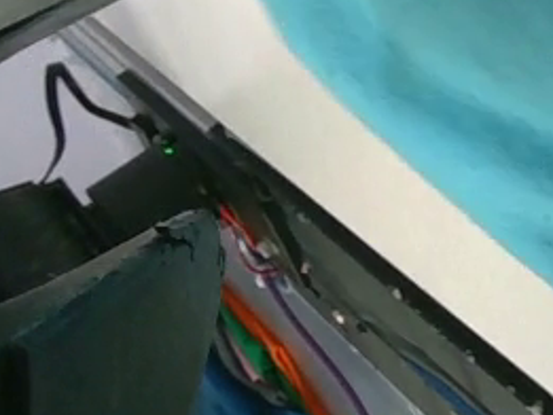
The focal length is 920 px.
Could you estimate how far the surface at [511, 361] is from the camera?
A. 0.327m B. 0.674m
A
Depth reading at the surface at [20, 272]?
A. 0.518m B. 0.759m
A
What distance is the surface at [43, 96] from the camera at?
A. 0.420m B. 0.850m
B
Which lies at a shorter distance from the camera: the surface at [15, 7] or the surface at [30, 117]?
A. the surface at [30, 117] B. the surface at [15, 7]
B
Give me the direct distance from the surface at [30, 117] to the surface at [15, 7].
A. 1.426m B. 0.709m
B
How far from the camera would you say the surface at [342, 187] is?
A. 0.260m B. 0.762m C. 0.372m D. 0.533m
C
